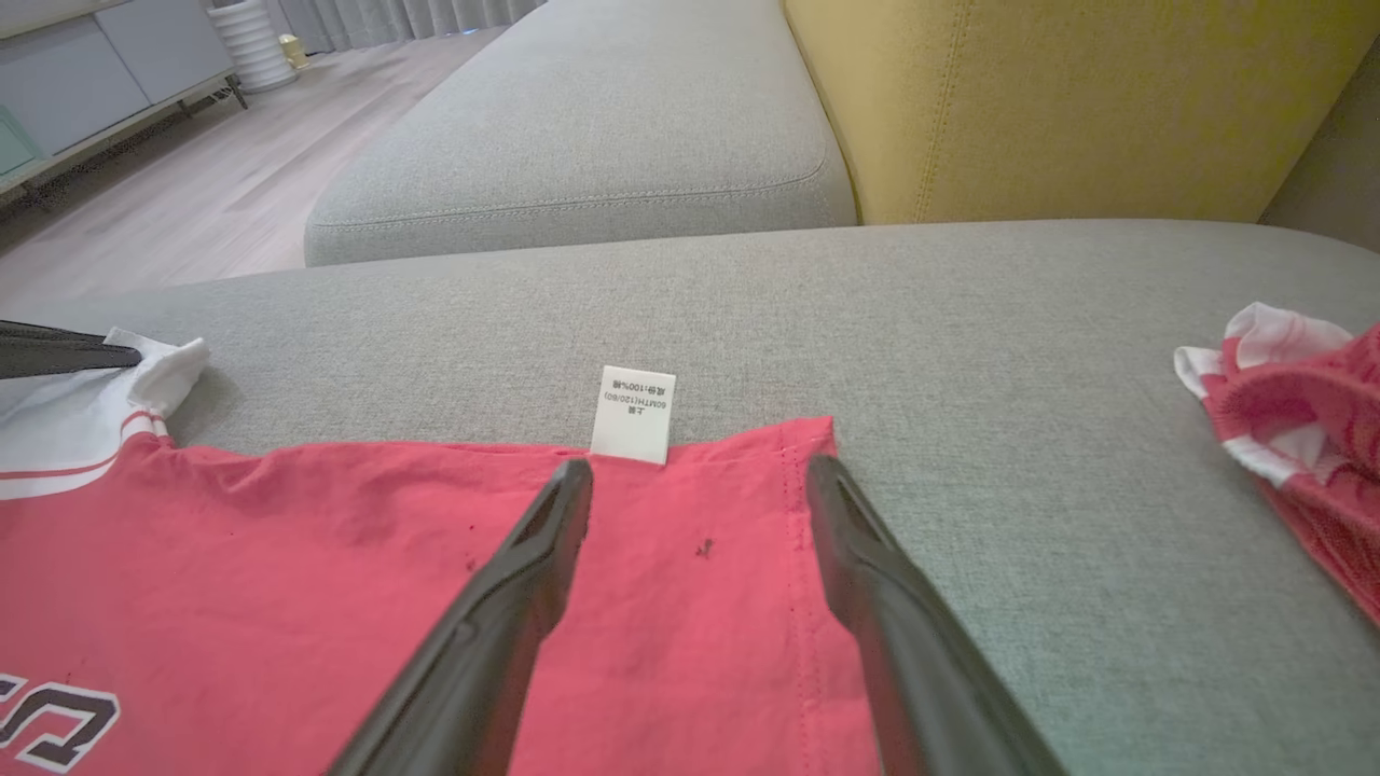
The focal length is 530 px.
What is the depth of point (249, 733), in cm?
14.3
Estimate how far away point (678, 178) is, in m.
0.476
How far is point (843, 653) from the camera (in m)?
0.143
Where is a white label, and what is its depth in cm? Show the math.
Position in the image: (634, 415)
Opposite edges: (597, 408), (670, 420)
Span in pixels = √((670 − 597)² + (420 − 408)²) = 74 px
Real span ≈ 2.8 cm
Distance from the camera = focal length × real span ÷ span in pixels = 530 × 2.8 ÷ 74 = 20.1 cm
